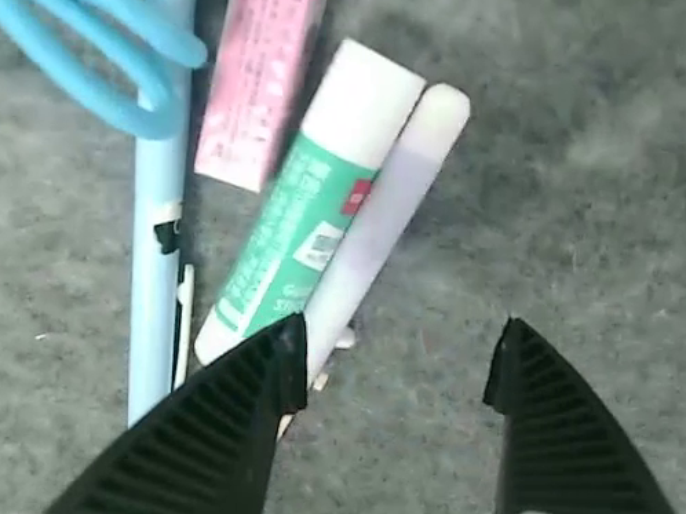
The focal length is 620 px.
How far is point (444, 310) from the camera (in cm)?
17.5
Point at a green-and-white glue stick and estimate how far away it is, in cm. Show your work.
Position in the image: (365, 99)
Endpoints: (268, 197), (341, 235)
Apparent size = √((341 − 268)² + (235 − 197)²) = 82 px
Actual size ≈ 2.0 cm
Depth = focal length × actual size ÷ apparent size = 620 × 2.0 ÷ 82 = 15.1 cm
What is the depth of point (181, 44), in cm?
13.4
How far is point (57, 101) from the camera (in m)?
0.16
